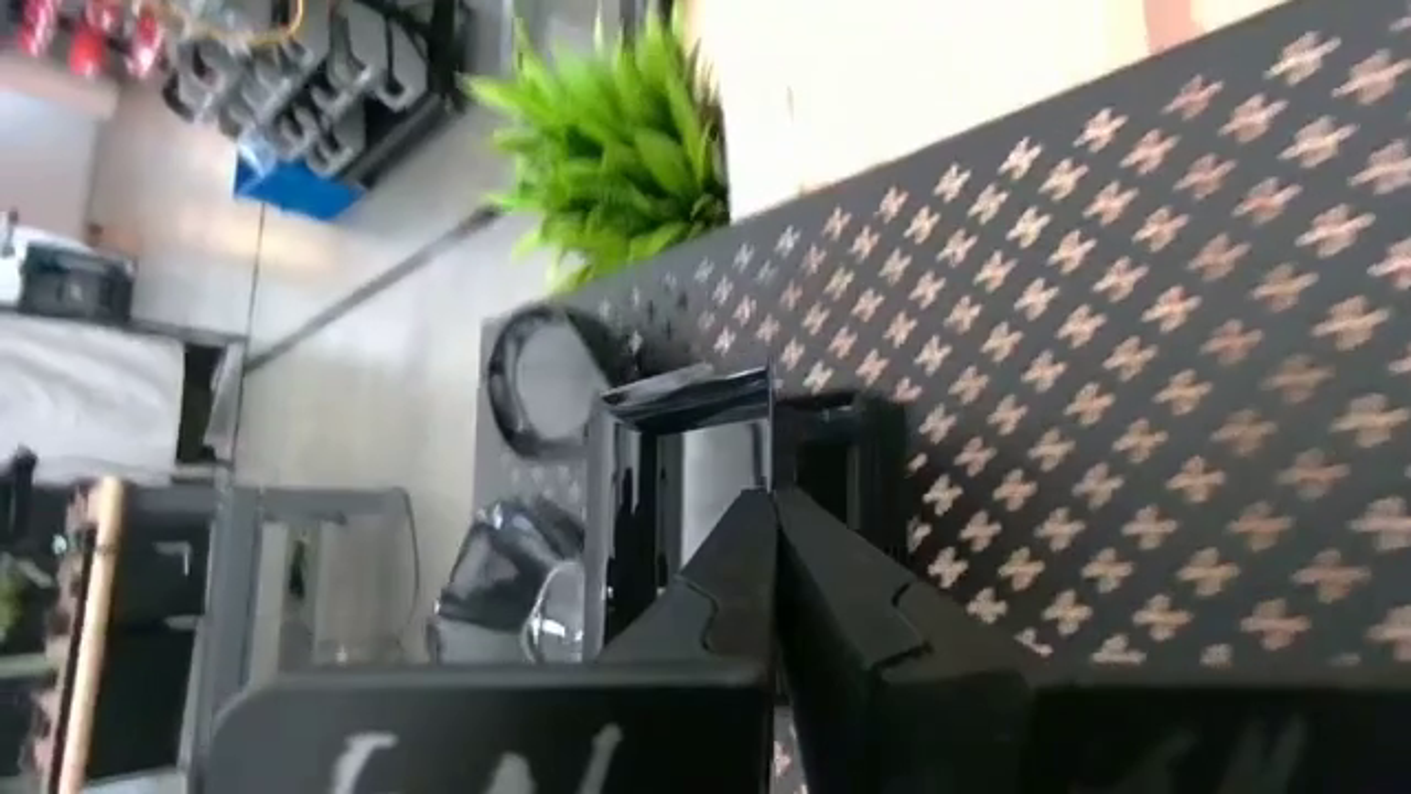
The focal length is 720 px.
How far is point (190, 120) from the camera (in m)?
2.697
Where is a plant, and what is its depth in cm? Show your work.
Pixel: (609, 140)
Opposite edges: (514, 170), (708, 93)
Size in the image = √((708 - 514)² + (170 - 93)²) = 209 px
True size ≈ 8.7 cm
Depth = focal length · true size / size in the image = 720 · 8.7 / 209 = 30.0 cm
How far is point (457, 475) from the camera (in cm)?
233.4
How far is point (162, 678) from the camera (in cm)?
204.2
